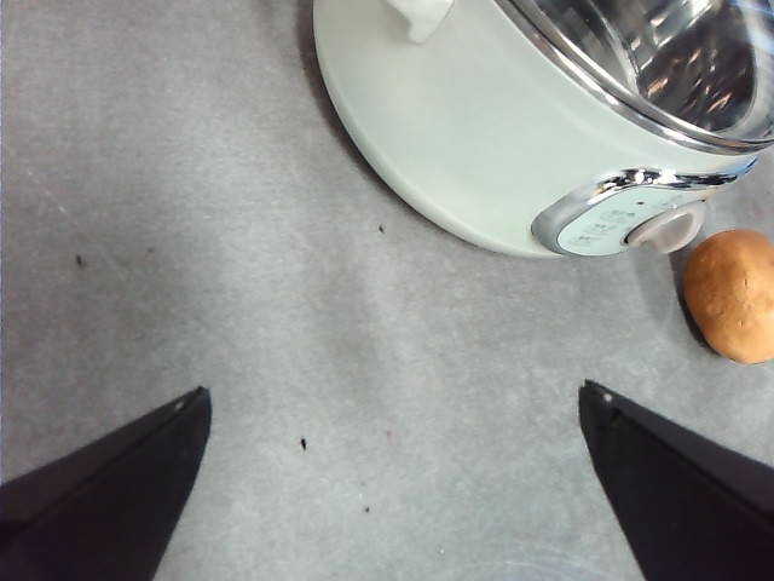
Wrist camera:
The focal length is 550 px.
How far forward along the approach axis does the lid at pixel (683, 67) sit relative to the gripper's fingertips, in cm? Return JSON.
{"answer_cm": 24.9}
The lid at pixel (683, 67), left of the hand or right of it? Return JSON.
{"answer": "right"}
